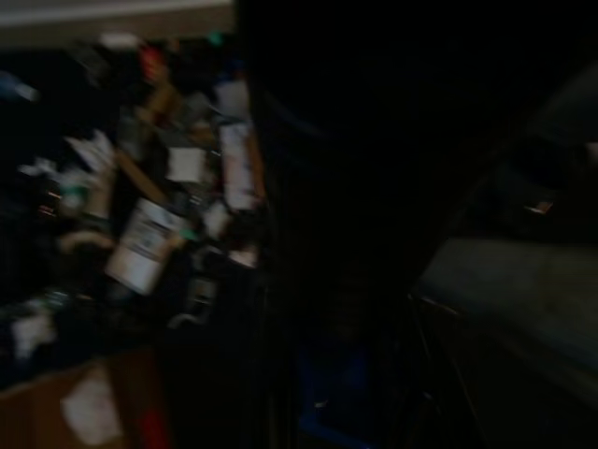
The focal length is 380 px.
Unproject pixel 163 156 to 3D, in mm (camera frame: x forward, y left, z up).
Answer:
(710, 263, 132)

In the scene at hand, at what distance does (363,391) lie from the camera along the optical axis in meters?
0.077

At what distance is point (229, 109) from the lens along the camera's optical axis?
2.317 ft

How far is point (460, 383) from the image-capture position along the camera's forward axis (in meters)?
0.066

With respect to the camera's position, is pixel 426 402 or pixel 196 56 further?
pixel 196 56

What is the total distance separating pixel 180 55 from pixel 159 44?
9.9cm

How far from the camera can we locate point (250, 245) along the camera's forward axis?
0.712 m

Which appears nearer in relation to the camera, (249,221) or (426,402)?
(426,402)

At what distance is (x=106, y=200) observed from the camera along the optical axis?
0.692m

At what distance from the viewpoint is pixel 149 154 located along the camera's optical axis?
0.708 metres

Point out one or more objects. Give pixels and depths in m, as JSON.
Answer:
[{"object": "litter", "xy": [149, 234], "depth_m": 0.705}]

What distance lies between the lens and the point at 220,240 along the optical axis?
0.710 meters

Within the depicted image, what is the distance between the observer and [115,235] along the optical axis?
72.5 cm

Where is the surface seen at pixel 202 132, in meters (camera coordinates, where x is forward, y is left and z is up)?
(0.733, 0.194, 0.185)

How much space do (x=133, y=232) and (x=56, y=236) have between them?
13.6cm

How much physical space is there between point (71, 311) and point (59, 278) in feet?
0.279

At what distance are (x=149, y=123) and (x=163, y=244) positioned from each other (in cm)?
23.7

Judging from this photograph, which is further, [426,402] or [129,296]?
[129,296]
